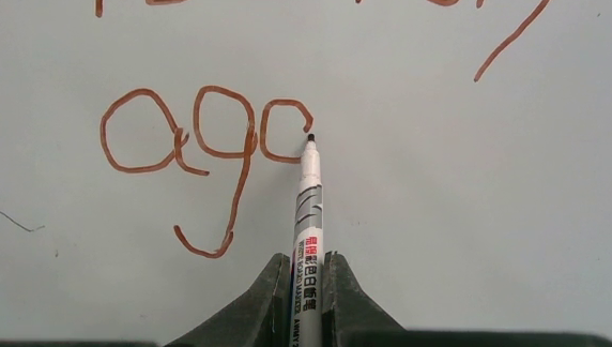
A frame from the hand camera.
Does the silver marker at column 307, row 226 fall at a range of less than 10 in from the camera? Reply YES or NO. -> YES
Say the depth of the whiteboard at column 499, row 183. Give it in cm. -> 22.1 cm
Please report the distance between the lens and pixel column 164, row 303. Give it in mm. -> 245 mm
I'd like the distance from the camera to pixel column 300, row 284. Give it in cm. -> 13.0 cm
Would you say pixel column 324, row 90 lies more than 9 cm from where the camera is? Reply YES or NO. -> YES
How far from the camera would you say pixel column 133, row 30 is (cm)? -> 18.5 cm
